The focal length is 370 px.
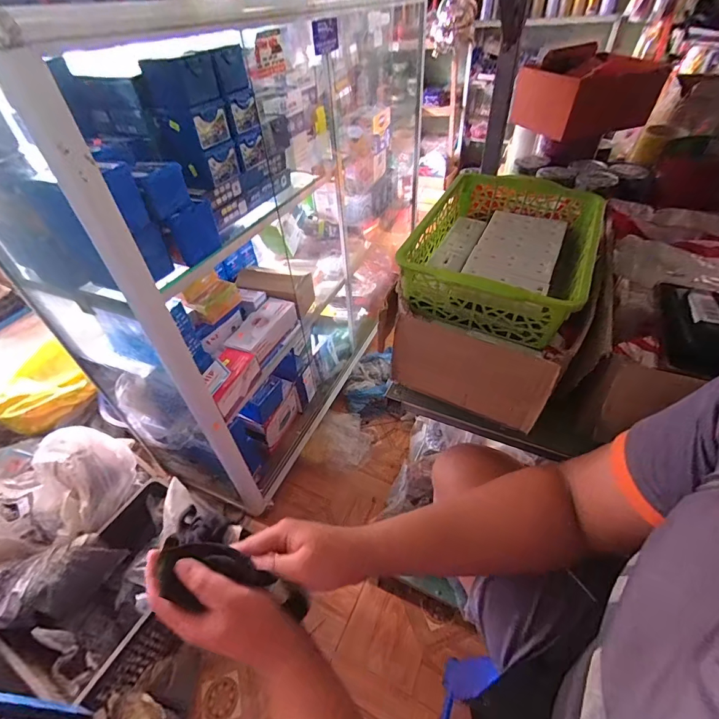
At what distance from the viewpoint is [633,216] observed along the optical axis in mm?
637

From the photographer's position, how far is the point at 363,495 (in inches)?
47.84

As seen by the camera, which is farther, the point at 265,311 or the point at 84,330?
the point at 265,311

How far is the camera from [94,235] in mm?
522

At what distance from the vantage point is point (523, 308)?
0.419 meters

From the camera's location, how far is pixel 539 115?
78.5 cm

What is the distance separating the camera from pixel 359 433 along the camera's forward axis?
4.458 feet

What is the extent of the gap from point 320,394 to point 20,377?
108.3cm

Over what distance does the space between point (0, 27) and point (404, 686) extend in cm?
130.6

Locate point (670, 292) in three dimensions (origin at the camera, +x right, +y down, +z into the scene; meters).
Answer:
(0.394, -0.085, 0.474)

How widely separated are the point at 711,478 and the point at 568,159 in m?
0.818

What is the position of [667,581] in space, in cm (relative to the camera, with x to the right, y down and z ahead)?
(20.0, 14.4, 24.2)

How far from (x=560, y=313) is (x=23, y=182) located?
73.6cm

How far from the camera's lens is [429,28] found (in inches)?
79.68

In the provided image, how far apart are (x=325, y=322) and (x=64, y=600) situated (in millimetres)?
1105

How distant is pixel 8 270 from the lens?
733mm

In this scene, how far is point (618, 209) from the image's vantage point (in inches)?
25.20

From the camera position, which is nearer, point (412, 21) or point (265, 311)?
point (265, 311)

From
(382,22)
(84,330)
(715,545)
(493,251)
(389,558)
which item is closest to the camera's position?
(715,545)

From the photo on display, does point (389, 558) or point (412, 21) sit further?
point (412, 21)

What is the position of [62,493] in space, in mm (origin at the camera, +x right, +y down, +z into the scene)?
(-786, 354, 993)

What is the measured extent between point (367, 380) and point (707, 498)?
49.33 inches

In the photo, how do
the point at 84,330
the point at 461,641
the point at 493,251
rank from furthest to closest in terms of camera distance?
the point at 461,641, the point at 84,330, the point at 493,251
